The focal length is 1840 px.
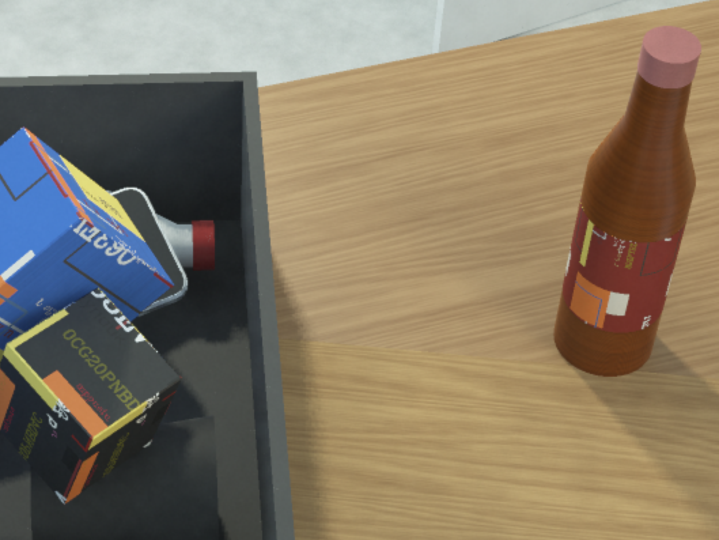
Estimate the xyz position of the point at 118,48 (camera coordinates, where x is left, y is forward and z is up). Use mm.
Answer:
(308, 2346, 284)

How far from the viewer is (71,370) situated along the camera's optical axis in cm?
87.6

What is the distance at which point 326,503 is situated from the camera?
102.9cm

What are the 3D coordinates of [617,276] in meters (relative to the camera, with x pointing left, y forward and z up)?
(-0.145, 1.043, -0.004)

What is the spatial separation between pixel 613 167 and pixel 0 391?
350mm

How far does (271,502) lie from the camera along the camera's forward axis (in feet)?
2.979

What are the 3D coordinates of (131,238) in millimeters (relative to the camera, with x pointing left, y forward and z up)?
(117, 937, 16)

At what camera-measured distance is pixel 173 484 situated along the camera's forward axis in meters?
0.933

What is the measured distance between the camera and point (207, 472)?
0.934 metres

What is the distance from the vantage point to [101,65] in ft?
7.613

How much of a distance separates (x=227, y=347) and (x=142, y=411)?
0.216m

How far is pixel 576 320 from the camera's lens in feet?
3.557

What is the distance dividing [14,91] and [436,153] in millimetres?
300

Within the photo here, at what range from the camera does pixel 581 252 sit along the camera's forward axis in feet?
3.450

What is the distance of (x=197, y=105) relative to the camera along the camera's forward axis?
109.9 cm
